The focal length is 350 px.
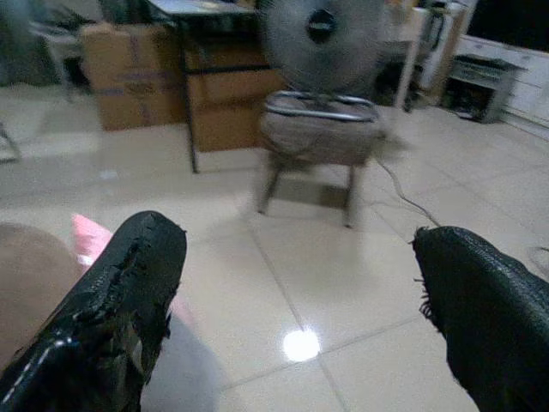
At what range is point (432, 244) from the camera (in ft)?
0.302

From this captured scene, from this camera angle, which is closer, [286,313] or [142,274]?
[142,274]

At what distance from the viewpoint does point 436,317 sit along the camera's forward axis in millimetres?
92

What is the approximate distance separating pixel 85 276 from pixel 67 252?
82.4cm

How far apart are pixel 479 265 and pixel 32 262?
0.821 meters

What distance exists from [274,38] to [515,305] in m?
1.269

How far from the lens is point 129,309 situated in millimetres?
66

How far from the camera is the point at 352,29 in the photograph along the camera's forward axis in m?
1.100

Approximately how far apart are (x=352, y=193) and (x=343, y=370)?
24.85 inches

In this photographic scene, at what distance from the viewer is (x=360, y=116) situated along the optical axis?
1201 millimetres

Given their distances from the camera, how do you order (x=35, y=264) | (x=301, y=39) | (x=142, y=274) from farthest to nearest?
(x=301, y=39), (x=35, y=264), (x=142, y=274)

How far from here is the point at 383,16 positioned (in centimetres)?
110.5

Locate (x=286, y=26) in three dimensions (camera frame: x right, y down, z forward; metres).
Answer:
(0.042, -0.580, 1.142)

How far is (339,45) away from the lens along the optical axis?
3.684 ft

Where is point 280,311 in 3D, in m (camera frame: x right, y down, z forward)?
(0.021, 0.326, 1.058)

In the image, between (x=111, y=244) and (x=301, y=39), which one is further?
(x=301, y=39)

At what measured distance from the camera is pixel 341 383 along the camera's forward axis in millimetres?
900

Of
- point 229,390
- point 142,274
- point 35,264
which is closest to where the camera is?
point 142,274

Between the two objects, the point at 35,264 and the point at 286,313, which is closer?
the point at 35,264

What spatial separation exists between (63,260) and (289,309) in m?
0.624

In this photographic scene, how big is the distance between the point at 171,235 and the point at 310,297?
1057 millimetres

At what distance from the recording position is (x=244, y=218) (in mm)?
1404

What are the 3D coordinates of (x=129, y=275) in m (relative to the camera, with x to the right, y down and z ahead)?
(-0.029, 0.014, 0.069)
